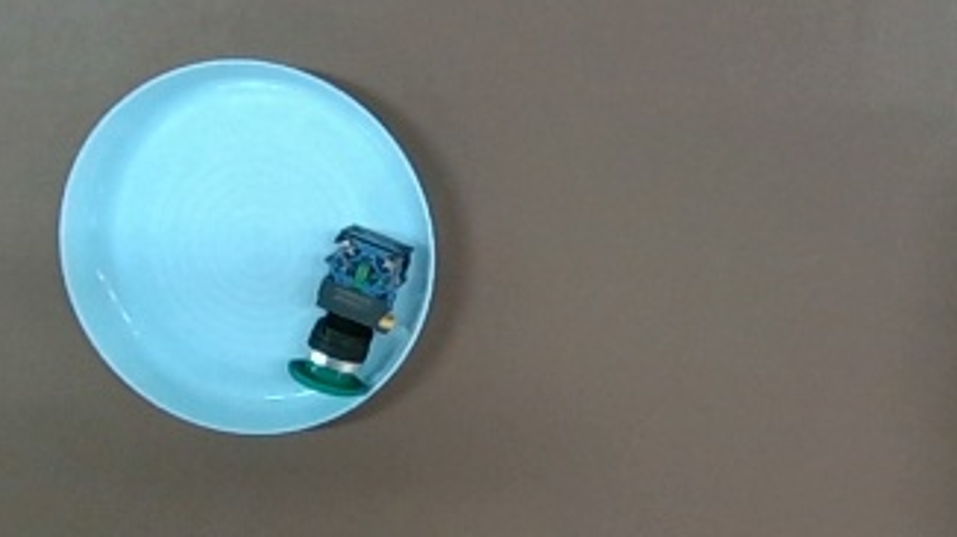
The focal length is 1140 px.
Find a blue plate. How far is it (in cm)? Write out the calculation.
Position in the image: (215, 183)
Endpoints: (111, 111), (383, 383)
Span in the image = sqrt((383 - 111)**2 + (383 - 111)**2) = 385 px
Physical span ~ 18.7 cm
Depth = focal length * physical span / span in the image = 1140 * 18.7 / 385 = 55.4 cm
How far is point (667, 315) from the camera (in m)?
0.570
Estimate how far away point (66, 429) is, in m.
0.591
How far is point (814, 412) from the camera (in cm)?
57.6
